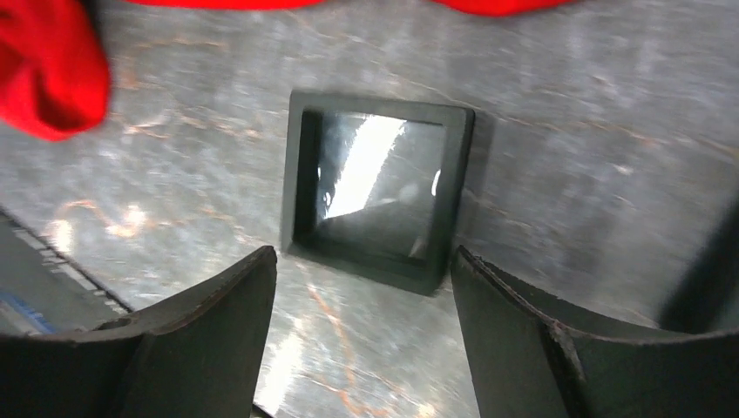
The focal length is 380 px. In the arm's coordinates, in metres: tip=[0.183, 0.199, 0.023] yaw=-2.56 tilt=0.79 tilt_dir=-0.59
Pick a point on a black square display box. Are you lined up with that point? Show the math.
Black square display box: at (378, 150)
Going straight down, the gripper lands at: (378, 242)
Offset right in the image ≈ 0.001 m
Offset up in the image ≈ 0.039 m
Image right, in the arm's axes = (cos(yaw), sin(yaw)) = (cos(-2.56), sin(-2.56)) = (-0.836, -0.549)
Image up, in the arm's axes = (-sin(yaw), cos(yaw)) = (0.549, -0.836)
Move = offset right × image right + offset up × image up = 0.001 × (-0.836, -0.549) + 0.039 × (0.549, -0.836) = (0.021, -0.033) m
Goal = tip + move = (0.183, 0.199) + (0.021, -0.033) = (0.204, 0.166) m
Distance to move = √(0.021² + (-0.033)²) = 0.039 m
Lined up (within 0.02 m)? 0.039 ≥ 0.02, so no
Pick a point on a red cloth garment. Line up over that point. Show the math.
Red cloth garment: at (55, 76)
Going straight down, the gripper lands at: (378, 242)
Offset right in the image ≈ -0.173 m
Offset up in the image ≈ 0.078 m
Image right, in the arm's axes = (cos(yaw), sin(yaw)) = (cos(-2.56), sin(-2.56)) = (-0.836, -0.549)
Image up, in the arm's axes = (-sin(yaw), cos(yaw)) = (0.549, -0.836)
Move = offset right × image right + offset up × image up = -0.173 × (-0.836, -0.549) + 0.078 × (0.549, -0.836) = (0.187, 0.030) m
Goal = tip + move = (0.183, 0.199) + (0.187, 0.030) = (0.370, 0.229) m
Distance to move = √(0.187² + 0.030²) = 0.189 m
Lined up already (within 0.02 m)? 0.189 ≥ 0.02, so no
